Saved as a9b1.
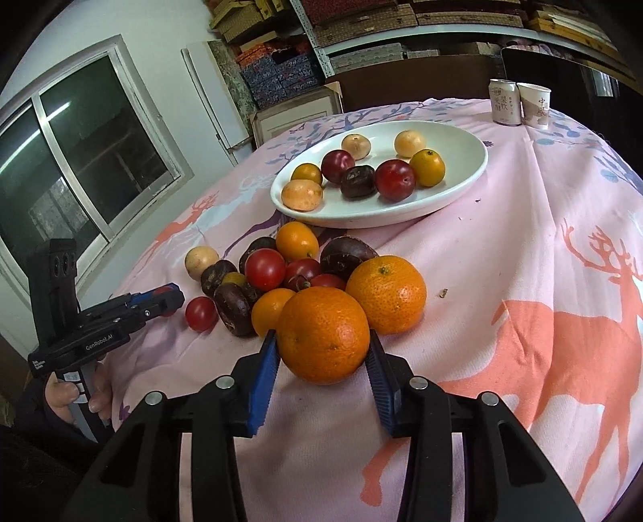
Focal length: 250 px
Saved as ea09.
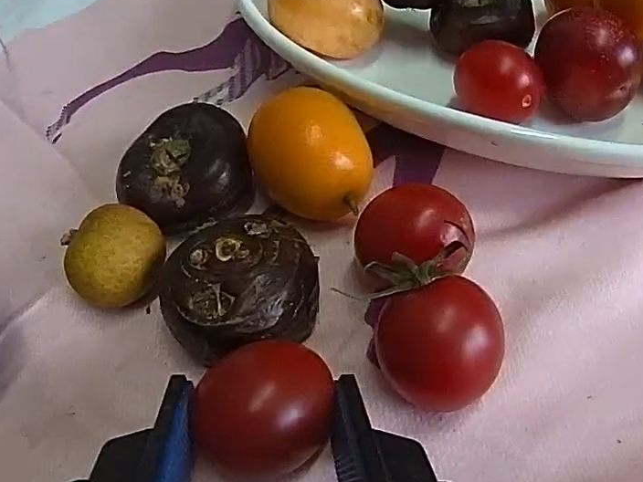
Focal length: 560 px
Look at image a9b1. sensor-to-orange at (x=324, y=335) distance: 0.095 meters
